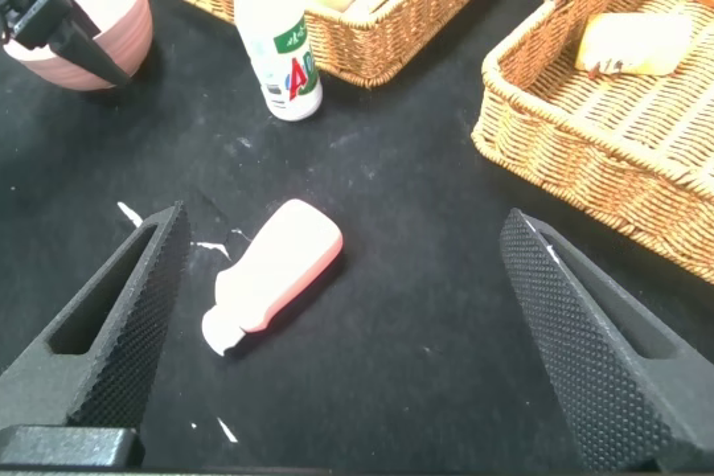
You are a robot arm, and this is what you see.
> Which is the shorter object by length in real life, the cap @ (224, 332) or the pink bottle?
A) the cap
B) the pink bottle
A
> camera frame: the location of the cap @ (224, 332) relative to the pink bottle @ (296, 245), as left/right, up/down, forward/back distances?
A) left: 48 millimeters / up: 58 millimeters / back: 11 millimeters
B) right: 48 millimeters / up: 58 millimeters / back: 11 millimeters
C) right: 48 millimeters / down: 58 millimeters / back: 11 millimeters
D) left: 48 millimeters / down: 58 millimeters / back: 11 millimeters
D
